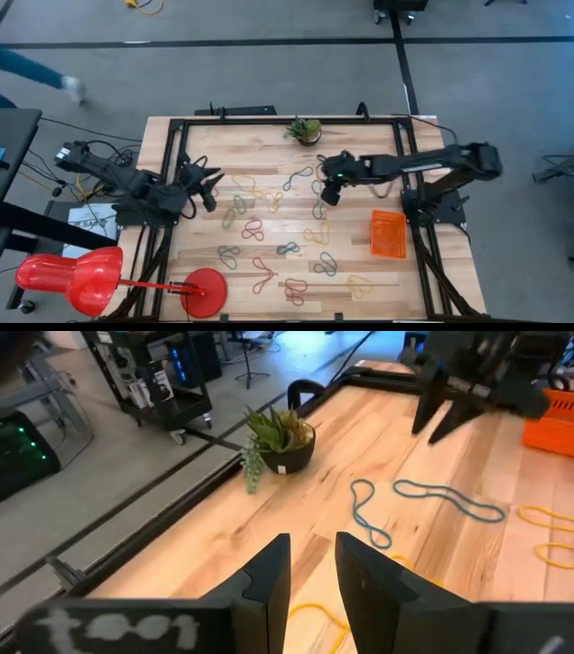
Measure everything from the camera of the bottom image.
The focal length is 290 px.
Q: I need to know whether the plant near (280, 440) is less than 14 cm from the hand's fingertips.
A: nope
